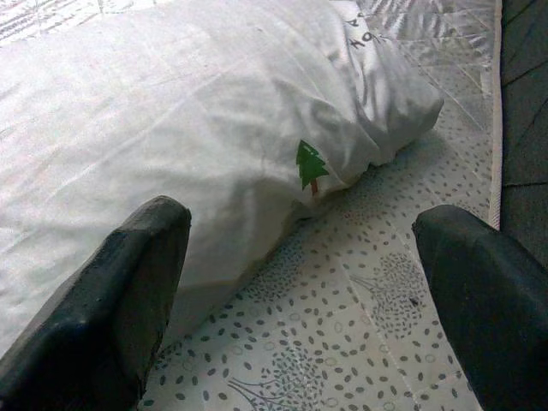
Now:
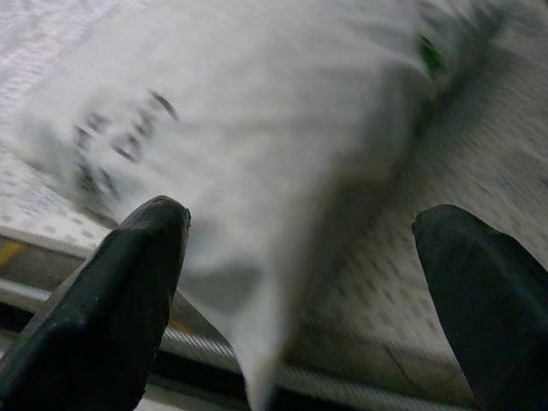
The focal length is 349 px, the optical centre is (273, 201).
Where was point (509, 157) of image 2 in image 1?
[394, 262]
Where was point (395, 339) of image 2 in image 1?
out of view
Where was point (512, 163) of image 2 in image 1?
[393, 270]
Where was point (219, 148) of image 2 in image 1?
[11, 248]
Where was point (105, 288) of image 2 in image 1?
on the gripper
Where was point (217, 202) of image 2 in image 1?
out of view
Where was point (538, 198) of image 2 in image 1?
[400, 314]
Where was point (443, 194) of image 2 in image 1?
[311, 291]
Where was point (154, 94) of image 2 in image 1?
out of view
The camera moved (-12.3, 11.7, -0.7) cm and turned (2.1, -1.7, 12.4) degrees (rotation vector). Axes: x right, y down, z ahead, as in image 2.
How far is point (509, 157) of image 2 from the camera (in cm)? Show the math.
Same point in image 1: (394, 262)
Lens distortion: small
With the camera's turn undone = (394, 262) rotated by (-2.1, 1.7, -12.4) degrees = (418, 247)
Shift in x = 418 - 509 = -91 px
Pixels from centre = 418 - 273 = 145 px
Depth = (focal length × move right - pixels from centre × move ahead) / shift = (349 × (-12.3) - 145 × (-0.7)) / (-91) = (-4292.7 - (-101.5)) / (-91) = -4191.2 / (-91) = 46.1 cm
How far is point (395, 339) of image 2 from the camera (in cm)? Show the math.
Same point in image 1: out of view, so can't triangulate
Depth ≈ 31.5 cm
